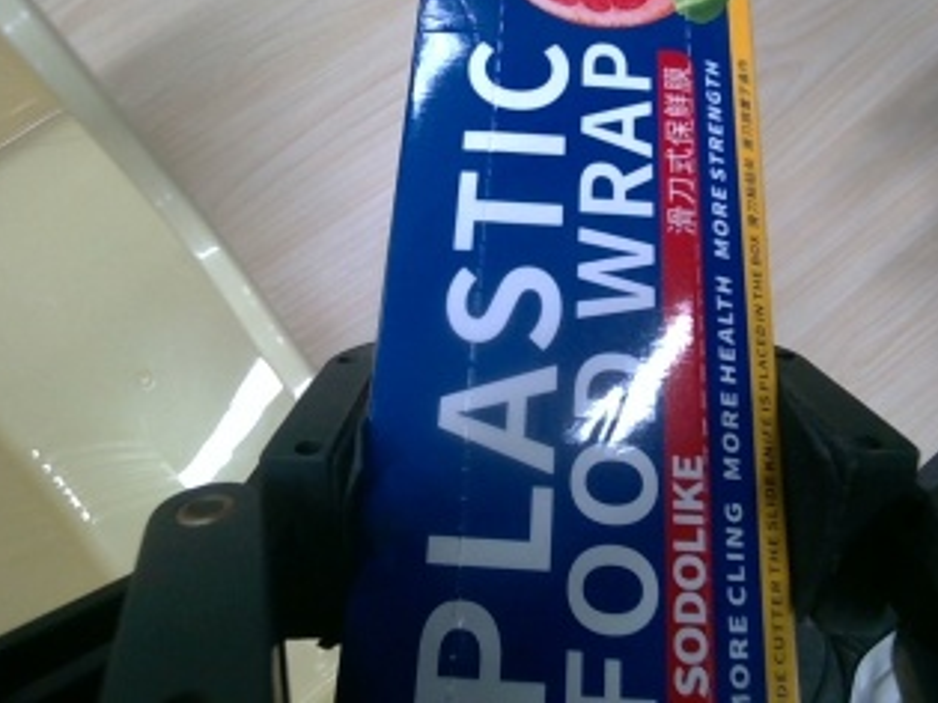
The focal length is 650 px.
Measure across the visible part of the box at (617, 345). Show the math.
True size ~ 5.4 cm
Edge pixels: (379, 345), (772, 345)
Size in pixels = 772 - 379 = 393 px
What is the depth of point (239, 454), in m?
0.34
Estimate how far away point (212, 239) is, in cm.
20.9
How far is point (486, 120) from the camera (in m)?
0.10
